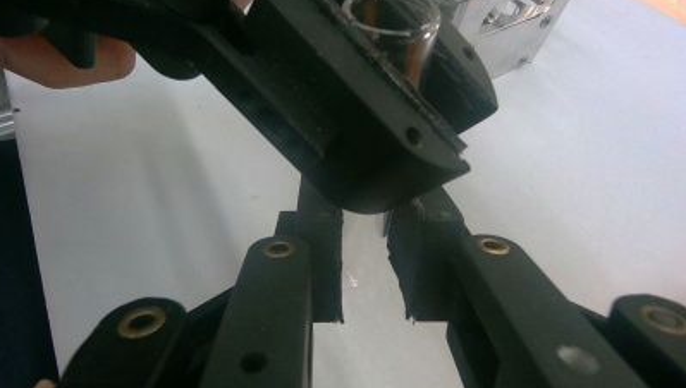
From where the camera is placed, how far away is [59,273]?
0.560 feet

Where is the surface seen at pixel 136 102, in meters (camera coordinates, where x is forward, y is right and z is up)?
(0.233, -0.130, 0.058)

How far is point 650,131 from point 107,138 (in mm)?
346

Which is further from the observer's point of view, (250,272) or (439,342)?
(439,342)

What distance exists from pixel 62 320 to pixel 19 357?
0.019m

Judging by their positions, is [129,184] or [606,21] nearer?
[129,184]

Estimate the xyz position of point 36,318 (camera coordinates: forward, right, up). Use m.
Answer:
(0.161, -0.135, -0.055)

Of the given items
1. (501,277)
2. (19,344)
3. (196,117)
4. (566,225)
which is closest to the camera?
(501,277)

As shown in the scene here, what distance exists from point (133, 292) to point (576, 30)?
37.1cm

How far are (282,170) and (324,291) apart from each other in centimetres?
13.9

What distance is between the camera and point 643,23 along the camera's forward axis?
12.73 inches

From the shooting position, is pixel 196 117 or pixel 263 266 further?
pixel 196 117

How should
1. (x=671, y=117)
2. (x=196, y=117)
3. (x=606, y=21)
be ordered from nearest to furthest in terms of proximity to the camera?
(x=196, y=117), (x=671, y=117), (x=606, y=21)

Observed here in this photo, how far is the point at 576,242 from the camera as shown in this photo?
201 mm

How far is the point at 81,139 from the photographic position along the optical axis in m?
0.214

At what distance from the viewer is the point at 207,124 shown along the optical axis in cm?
22.7

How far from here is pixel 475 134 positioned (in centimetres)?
23.9

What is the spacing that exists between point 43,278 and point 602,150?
1.045 feet

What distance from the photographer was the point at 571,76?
0.278 meters

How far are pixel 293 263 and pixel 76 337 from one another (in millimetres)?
145

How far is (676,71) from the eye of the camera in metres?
0.289

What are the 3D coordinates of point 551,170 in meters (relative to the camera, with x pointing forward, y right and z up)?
(0.227, 0.125, 0.014)

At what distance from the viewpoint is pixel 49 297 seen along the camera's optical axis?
0.164 meters
